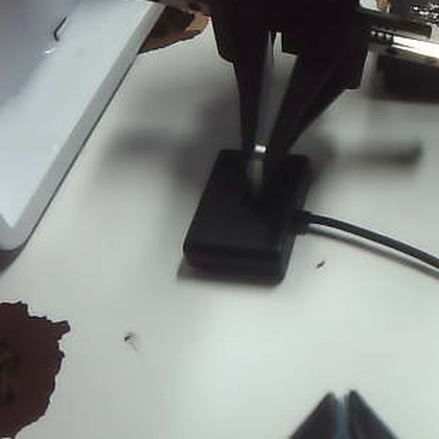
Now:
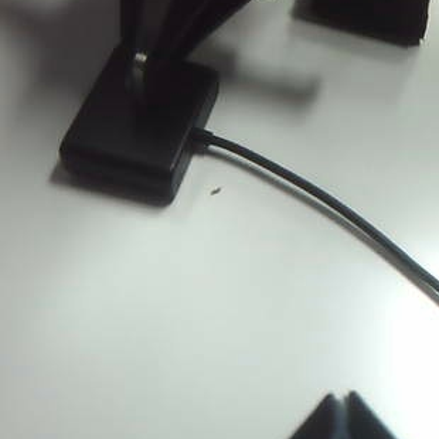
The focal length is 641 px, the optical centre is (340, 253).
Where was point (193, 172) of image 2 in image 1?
[298, 250]
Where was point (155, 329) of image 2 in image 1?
[282, 398]
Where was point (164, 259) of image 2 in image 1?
[283, 333]
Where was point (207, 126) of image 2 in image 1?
[305, 207]
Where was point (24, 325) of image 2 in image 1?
[169, 407]
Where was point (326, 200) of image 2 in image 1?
[423, 258]
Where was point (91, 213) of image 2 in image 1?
[214, 300]
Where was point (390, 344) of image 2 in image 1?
out of view
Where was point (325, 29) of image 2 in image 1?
[399, 104]
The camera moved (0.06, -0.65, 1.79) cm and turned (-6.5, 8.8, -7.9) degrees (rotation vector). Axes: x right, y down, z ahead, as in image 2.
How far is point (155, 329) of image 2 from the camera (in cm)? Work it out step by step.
Same point in image 1: (282, 398)
Lens distortion: small
Without the rotation = (282, 398) rotated by (6.5, -8.8, 7.9) degrees = (168, 310)
Disparity in y = 310 - 329 = -19 px
Pixels from centre = 310 - 253 = 57 px
Depth = (focal length · move down - pixels from centre · move ahead) / disparity = (641 · (-0.65) - 57 · 1.79) / (-19) = (-416.65 - 102.03) / (-19) = -518.68 / (-19) = 27.3 cm
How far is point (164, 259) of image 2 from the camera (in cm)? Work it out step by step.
Same point in image 1: (283, 333)
Lens distortion: small
Without the rotation = (283, 333) rotated by (6.5, -8.8, 7.9) degrees = (177, 245)
Disparity in y = 245 - 259 = -14 px
Pixels from centre = 245 - 253 = -8 px
Depth = (focal length · move down - pixels from centre · move ahead) / disparity = (641 · (-0.65) - (-8) · 1.79) / (-14) = (-416.65 - (-14.32)) / (-14) = -402.33 / (-14) = 28.7 cm
